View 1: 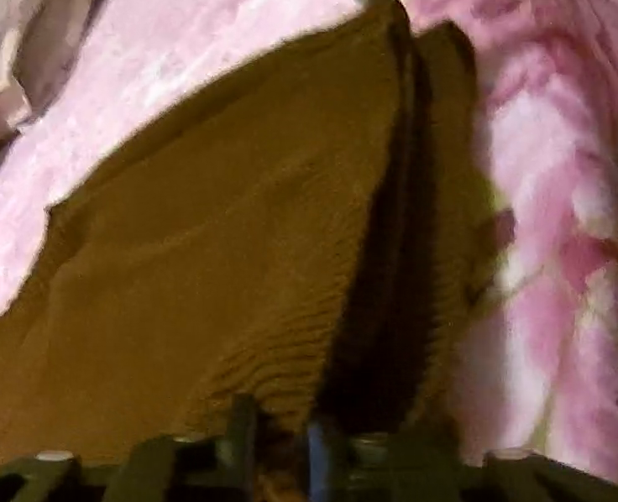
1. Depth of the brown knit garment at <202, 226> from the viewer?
10.7 inches
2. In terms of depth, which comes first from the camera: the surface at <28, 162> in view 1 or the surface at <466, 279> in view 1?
the surface at <466, 279> in view 1
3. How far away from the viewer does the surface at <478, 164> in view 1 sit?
8.1 inches
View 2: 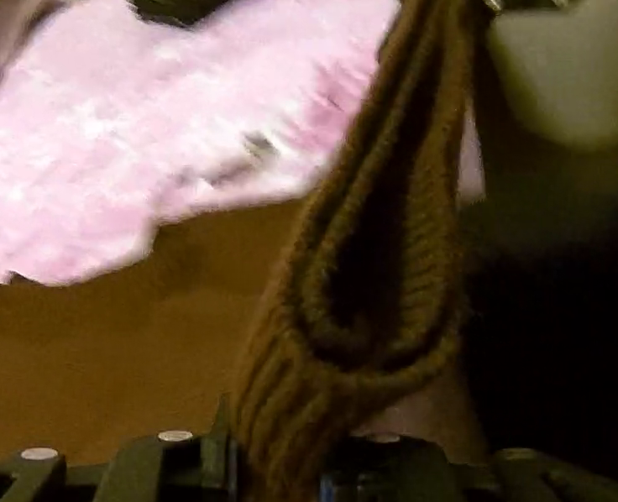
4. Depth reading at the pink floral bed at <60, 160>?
25.3 inches
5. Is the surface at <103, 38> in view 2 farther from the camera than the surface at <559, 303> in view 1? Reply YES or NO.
YES
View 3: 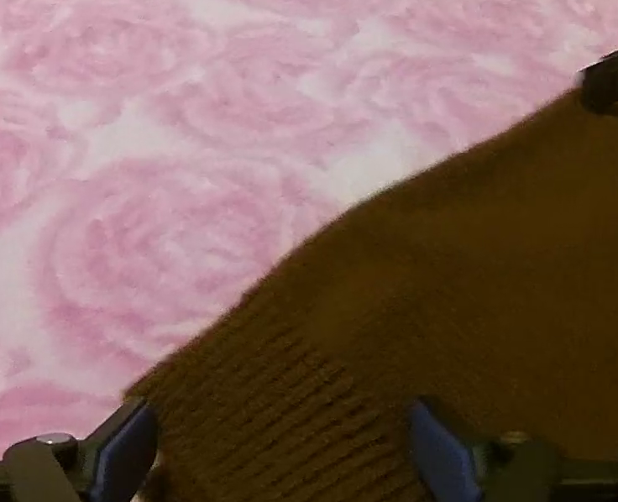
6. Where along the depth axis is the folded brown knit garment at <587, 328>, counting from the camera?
6.7 inches
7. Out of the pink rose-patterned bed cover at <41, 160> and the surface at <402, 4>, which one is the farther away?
the surface at <402, 4>
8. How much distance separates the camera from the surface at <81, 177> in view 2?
23.1 inches
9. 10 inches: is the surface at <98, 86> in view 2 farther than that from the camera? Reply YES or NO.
YES
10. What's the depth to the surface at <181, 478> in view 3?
5.5 inches
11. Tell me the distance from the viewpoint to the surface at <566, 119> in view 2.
43.0 inches
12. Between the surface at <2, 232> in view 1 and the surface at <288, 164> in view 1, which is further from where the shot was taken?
the surface at <2, 232> in view 1
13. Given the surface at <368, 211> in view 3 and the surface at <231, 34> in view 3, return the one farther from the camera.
the surface at <231, 34> in view 3
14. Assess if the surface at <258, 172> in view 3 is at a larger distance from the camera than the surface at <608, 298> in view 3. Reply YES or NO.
YES
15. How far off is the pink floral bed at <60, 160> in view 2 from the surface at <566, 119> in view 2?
35.2 inches
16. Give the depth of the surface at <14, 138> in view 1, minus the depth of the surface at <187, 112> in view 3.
23.5 inches
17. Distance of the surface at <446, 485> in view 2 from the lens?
3.2 inches
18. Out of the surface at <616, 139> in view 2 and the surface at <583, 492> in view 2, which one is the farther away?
the surface at <616, 139> in view 2
